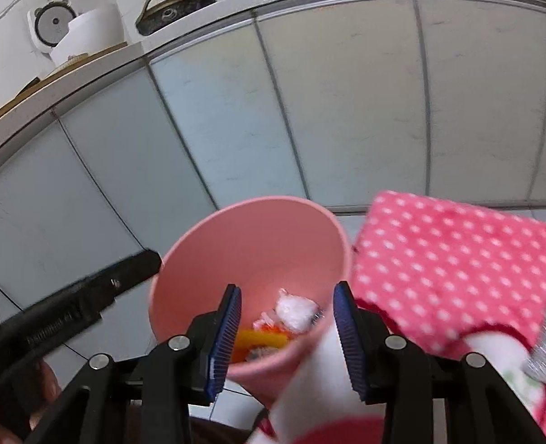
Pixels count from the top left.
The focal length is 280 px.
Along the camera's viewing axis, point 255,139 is eight hundred twenty-four millimetres out.
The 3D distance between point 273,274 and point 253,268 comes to thirty-four millimetres.
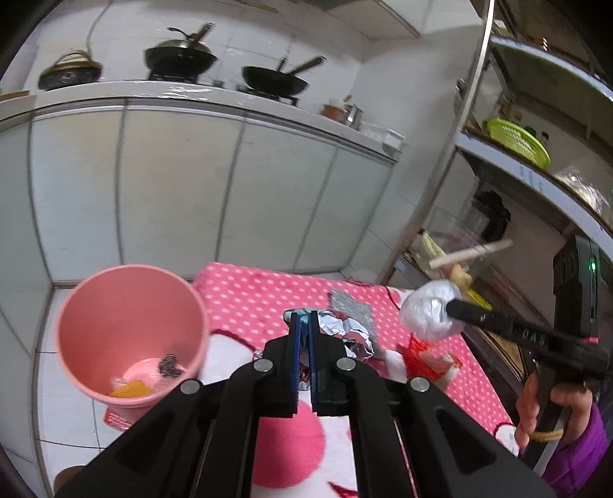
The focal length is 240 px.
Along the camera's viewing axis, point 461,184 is seven hundred seventy-six millimetres out.
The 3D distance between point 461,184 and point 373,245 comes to five hundred seventy-seven millimetres.
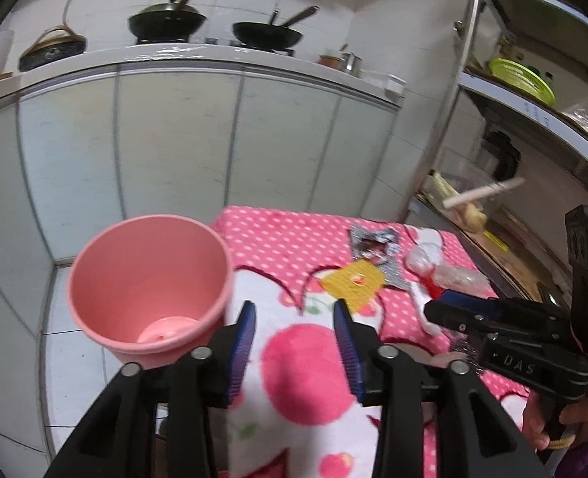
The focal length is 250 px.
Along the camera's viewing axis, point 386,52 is nine hundred fifty-three millimetres out.
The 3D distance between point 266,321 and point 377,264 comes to one hundred seventy-nine millimetres.
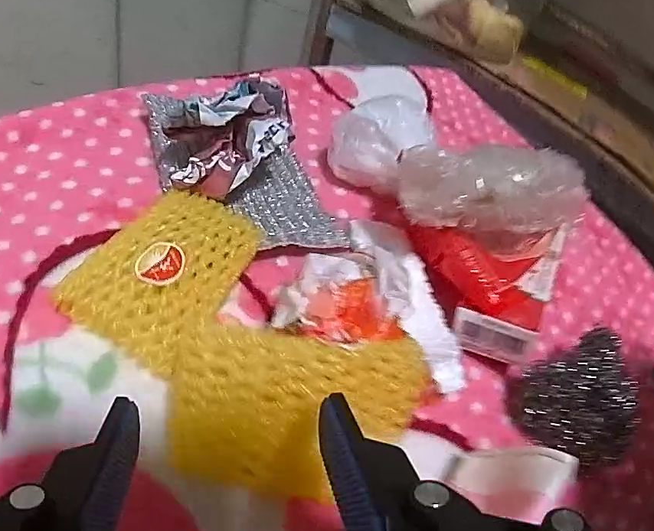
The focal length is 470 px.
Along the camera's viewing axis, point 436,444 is one hundred eighty-two millimetres out.
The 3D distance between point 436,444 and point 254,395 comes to eighty-nine millimetres.
